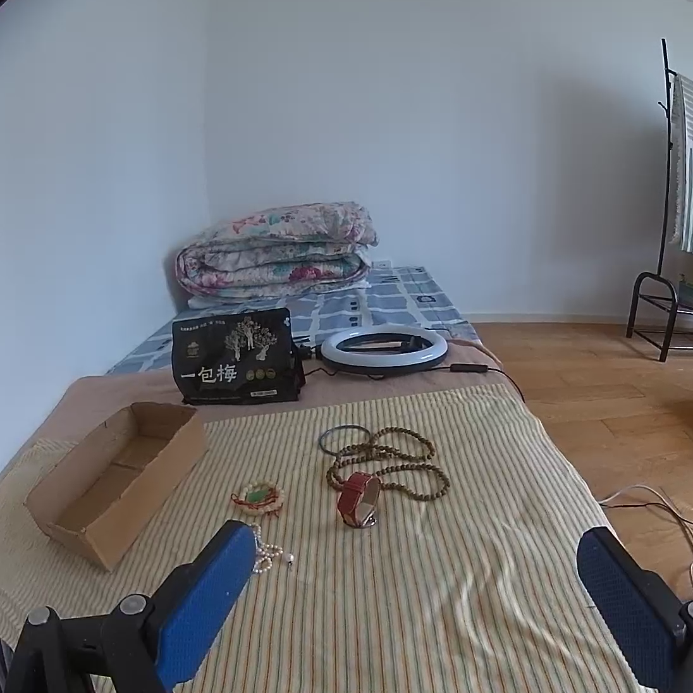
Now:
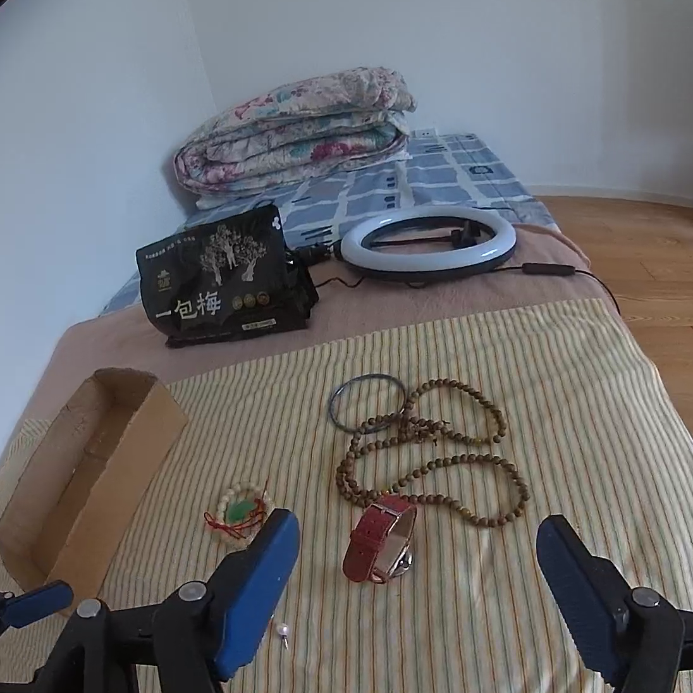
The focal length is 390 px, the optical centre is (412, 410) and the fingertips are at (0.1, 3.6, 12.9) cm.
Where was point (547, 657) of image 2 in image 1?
[468, 564]
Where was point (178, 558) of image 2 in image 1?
[206, 525]
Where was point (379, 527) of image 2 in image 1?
[354, 495]
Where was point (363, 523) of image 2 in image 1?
[343, 495]
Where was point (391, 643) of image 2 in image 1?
[365, 562]
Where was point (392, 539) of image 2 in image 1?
[363, 505]
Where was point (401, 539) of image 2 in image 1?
[370, 505]
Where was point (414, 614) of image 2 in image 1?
[380, 545]
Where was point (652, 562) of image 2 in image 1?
[535, 516]
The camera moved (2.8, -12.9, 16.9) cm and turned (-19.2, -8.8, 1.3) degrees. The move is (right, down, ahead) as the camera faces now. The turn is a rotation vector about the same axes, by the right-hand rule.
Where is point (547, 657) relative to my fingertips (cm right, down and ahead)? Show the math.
In image 1: (468, 564)
Lens distortion: too large to triangulate
Depth ~ 19.5 cm
Right of the camera ~ 8.3 cm
Down from the camera ~ 15.3 cm
Offset = (right, down, depth) - fingertips = (8.3, 15.3, 19.5) - (0.1, 3.6, 12.9) = (8.2, 11.7, 6.6) cm
Between the fingers? no
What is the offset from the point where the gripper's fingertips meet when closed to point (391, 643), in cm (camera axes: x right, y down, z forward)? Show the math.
In image 1: (365, 562)
Lens distortion: too large to triangulate
Depth ~ 21.8 cm
Right of the camera ~ -1.4 cm
Down from the camera ~ 14.9 cm
Offset = (right, down, depth) - fingertips = (-1.4, 14.9, 21.8) - (0.1, 3.6, 12.9) = (-1.5, 11.3, 8.9) cm
Between the fingers? no
